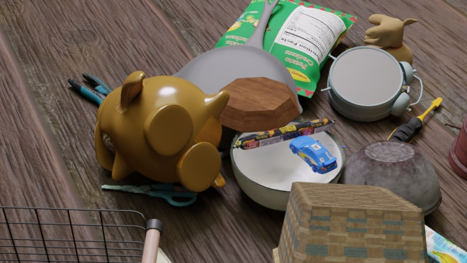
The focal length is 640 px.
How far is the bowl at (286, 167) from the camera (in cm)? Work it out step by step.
Edges: (230, 160), (344, 160)
Real span parallel to the image plane ≈ 15.6 cm
Span in pixels = 344 − 230 = 114 px
Depth = focal length × real span / span in pixels = 640 × 15.6 / 114 = 87.6 cm
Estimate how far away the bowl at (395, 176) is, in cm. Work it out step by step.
Edges: (345, 163), (441, 201)
Real span parallel to the image plane ≈ 13.9 cm
Span in pixels = √((441 − 345)² + (201 − 163)²) = 103 px
Depth = focal length × real span / span in pixels = 640 × 13.9 / 103 = 86.4 cm
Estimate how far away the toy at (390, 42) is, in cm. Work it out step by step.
Edges: (364, 43), (410, 49)
Real span parallel to the image plane ≈ 8.1 cm
Span in pixels = √((410 − 364)² + (49 − 43)²) = 46 px
Depth = focal length × real span / span in pixels = 640 × 8.1 / 46 = 112.7 cm
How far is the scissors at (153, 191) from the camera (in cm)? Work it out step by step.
Edges: (102, 185), (189, 205)
Real span parallel to the image plane ≈ 12.2 cm
Span in pixels = √((189 − 102)² + (205 − 185)²) = 89 px
Depth = focal length × real span / span in pixels = 640 × 12.2 / 89 = 87.7 cm
